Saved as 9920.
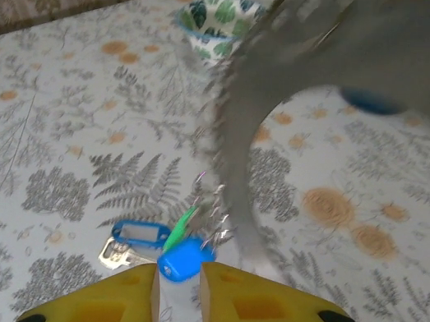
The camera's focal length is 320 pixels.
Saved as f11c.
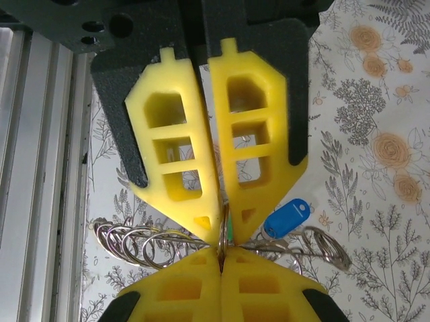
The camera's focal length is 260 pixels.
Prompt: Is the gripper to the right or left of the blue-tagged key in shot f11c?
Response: left

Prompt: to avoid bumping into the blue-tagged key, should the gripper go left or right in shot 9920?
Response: right

